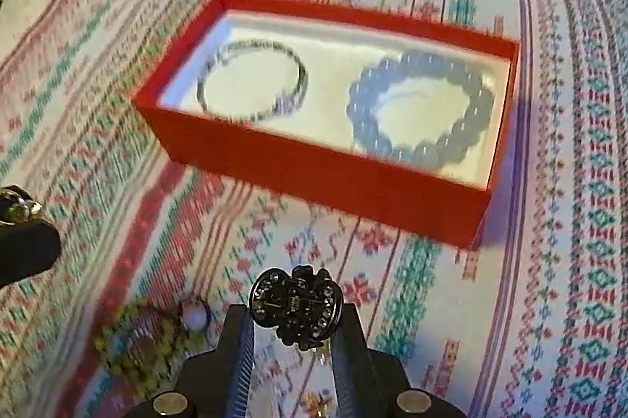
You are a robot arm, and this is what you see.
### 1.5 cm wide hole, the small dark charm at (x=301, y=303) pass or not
no

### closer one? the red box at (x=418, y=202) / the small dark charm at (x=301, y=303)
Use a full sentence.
Weighing the red box at (x=418, y=202) against the small dark charm at (x=301, y=303) for camera distance, the nearer is the small dark charm.

